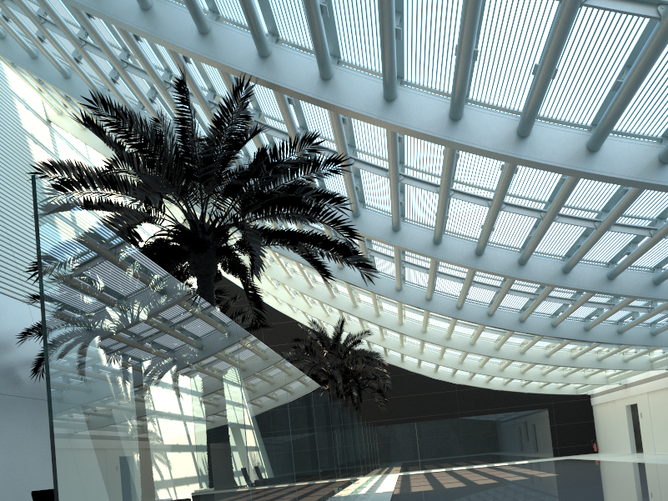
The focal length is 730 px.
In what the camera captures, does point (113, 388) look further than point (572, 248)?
No

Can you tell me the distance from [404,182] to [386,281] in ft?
29.6

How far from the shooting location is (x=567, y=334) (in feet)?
70.8

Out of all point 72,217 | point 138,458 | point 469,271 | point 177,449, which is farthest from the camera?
point 469,271

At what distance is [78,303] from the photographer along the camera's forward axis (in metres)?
3.69

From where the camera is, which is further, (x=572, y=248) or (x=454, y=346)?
(x=454, y=346)

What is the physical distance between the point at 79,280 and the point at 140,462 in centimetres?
114

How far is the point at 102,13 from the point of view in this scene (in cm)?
1161

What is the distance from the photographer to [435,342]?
91.7 feet

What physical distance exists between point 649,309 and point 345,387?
2066cm

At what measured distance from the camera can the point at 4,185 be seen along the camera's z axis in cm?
1951

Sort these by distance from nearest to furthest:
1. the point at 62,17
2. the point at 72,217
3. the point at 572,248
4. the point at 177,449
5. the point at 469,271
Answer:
the point at 72,217 < the point at 177,449 < the point at 62,17 < the point at 572,248 < the point at 469,271

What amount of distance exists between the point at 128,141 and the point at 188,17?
204cm

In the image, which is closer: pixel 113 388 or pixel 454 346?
pixel 113 388

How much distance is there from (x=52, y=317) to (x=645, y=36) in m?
7.30

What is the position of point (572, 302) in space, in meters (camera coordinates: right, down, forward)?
(6.17, 1.32, 18.91)

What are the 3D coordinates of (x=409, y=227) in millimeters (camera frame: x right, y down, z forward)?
(1668, -472, 16613)

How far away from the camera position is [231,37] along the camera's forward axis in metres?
11.3

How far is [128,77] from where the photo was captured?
50.1ft

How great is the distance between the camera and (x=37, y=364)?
1631cm

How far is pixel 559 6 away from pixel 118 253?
235 inches

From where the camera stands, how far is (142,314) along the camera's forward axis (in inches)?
181

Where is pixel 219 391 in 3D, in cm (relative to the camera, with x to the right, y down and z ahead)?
(-99, 120, 621)
